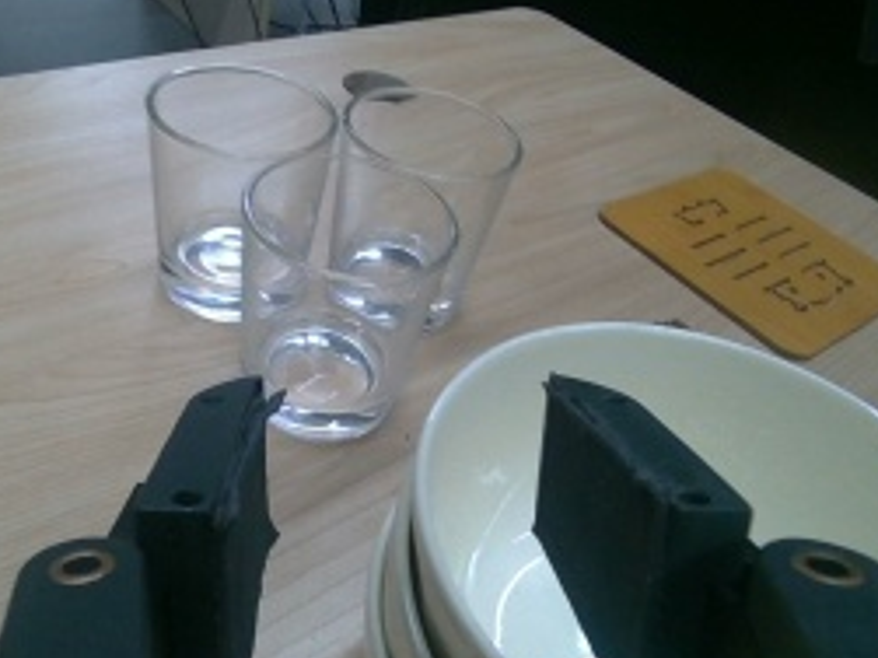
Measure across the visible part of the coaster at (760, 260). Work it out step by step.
Real span ≈ 13.7 cm
Edges: (648, 193), (858, 325)
Apparent span = √((858 - 648)² + (325 - 193)²) = 248 px
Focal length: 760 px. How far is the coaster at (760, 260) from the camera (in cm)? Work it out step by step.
Depth = focal length × real span / apparent span = 760 × 13.7 / 248 = 42.0 cm
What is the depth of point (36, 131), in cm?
40.9
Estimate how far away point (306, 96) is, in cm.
31.2
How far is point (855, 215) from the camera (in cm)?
49.8
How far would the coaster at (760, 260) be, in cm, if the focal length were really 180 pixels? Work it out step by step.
Depth = focal length × real span / apparent span = 180 × 13.7 / 248 = 9.9 cm
